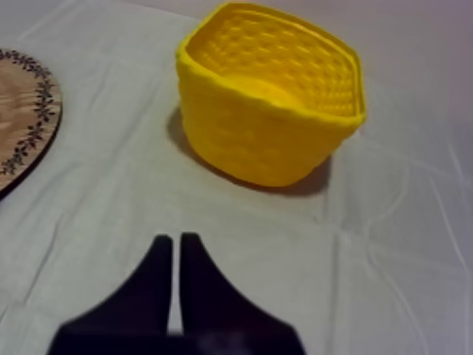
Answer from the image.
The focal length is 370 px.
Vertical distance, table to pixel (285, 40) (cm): 7
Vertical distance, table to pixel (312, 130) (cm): 10
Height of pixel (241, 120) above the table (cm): 8
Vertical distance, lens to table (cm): 26
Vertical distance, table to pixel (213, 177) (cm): 0
